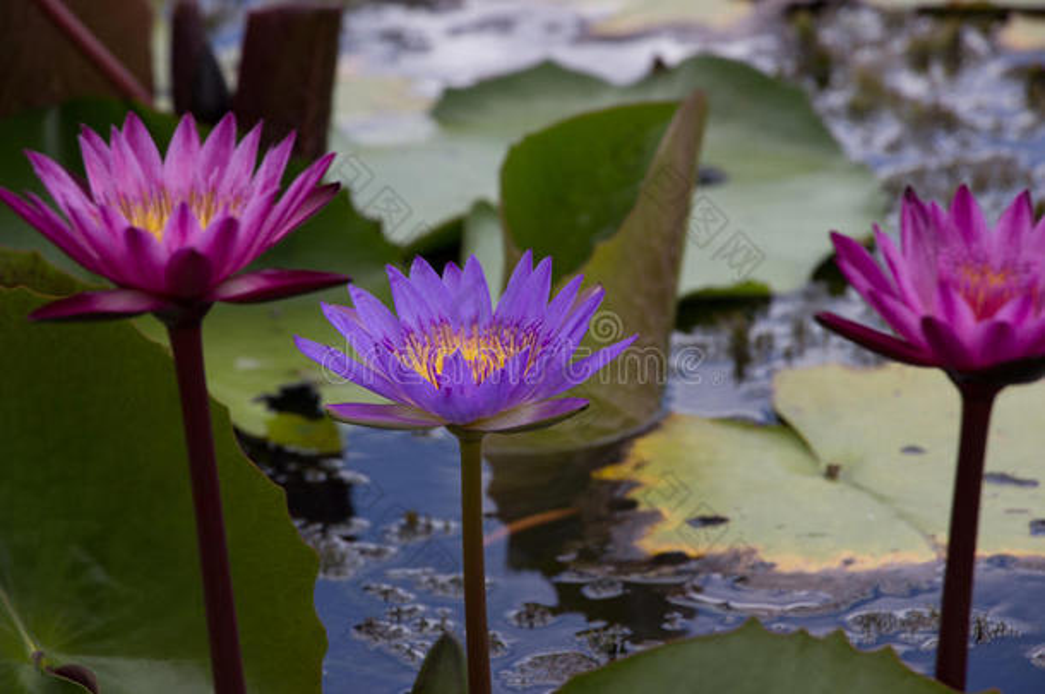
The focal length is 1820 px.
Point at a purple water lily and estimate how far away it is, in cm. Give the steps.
Location: (465, 348)
Opposite edges: (307, 355), (632, 338)
Span in pixels = √((632 - 307)² + (355 - 338)²) = 325 px
Real span ≈ 12.0 cm
Depth = focal length × real span / span in pixels = 1820 × 12.0 / 325 = 67.2 cm
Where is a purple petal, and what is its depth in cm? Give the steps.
Location: (100, 305)
Opposite edges: (29, 316), (165, 300)
Span in pixels = √((165 - 29)² + (316 - 300)²) = 137 px
Real span ≈ 4.5 cm
Depth = focal length × real span / span in pixels = 1820 × 4.5 / 137 = 59.8 cm
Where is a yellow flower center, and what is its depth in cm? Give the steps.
Location: (470, 347)
Opposite edges: (398, 355), (537, 343)
Span in pixels = √((537 - 398)² + (355 - 343)²) = 140 px
Real span ≈ 5.2 cm
Depth = focal length × real span / span in pixels = 1820 × 5.2 / 140 = 67.6 cm
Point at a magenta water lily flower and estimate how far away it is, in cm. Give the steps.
Location: (961, 336)
Opposite edges: (958, 189), (961, 689)
Span in pixels = √((961 - 958)² + (689 - 189)²) = 500 px
Real span ≈ 18.1 cm
Depth = focal length × real span / span in pixels = 1820 × 18.1 / 500 = 65.9 cm
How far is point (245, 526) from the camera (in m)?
0.74
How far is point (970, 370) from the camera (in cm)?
63.4
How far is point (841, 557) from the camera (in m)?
0.96
